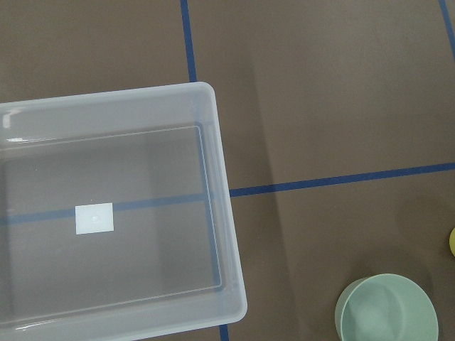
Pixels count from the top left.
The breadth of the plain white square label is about 45 millimeters.
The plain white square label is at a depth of 410 millimeters.
